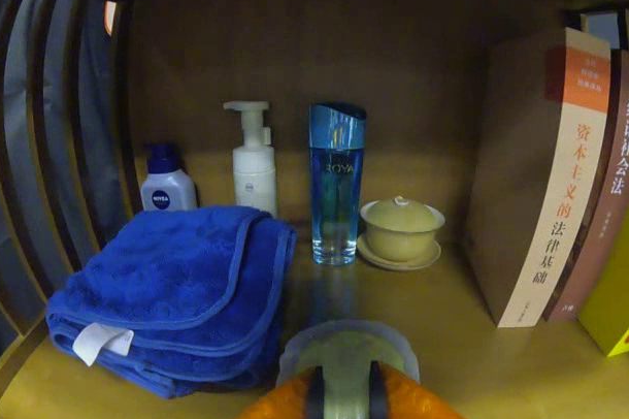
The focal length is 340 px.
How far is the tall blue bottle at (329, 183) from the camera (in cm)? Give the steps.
Real size ≈ 5.0 cm
Edge pixels: (309, 182), (360, 186)
Size in pixels = sqrt((360 - 309)^2 + (186 - 182)^2) = 51 px
Depth = focal length * real size / size in pixels = 340 * 5.0 / 51 = 33.3 cm
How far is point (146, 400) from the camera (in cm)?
17.5
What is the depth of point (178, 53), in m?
0.298
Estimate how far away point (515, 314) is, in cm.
25.6
